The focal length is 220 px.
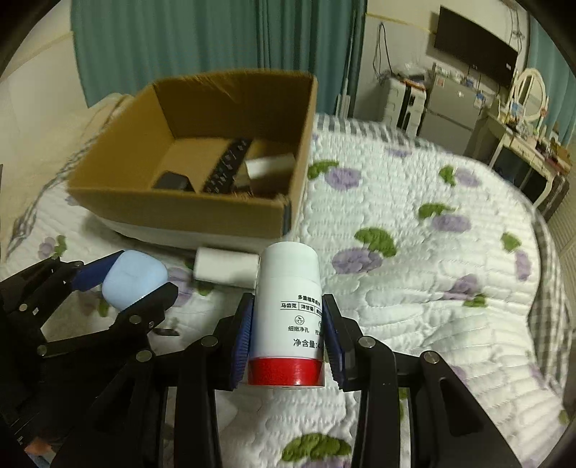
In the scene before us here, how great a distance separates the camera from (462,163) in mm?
256

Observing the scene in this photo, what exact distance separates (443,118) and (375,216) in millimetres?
1502

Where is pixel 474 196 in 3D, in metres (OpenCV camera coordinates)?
(0.246, -0.059, 0.211)

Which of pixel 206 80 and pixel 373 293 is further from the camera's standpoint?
pixel 206 80

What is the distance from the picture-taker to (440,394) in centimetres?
4.3

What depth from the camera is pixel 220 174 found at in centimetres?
24.5

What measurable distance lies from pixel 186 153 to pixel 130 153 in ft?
0.280

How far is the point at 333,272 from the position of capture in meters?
0.198

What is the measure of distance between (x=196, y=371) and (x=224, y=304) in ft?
0.428

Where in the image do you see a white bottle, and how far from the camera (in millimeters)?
(288, 313), 92 millimeters

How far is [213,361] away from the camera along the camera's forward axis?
0.067m

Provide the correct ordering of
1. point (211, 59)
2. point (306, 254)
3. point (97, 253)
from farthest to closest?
point (211, 59)
point (97, 253)
point (306, 254)

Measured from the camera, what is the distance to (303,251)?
117 millimetres

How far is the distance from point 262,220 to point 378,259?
0.392ft

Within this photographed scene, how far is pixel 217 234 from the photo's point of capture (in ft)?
0.507

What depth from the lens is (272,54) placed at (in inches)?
58.33

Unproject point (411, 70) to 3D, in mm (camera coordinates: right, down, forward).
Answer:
(826, -1136, 970)

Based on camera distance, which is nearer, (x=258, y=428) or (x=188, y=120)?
(x=258, y=428)
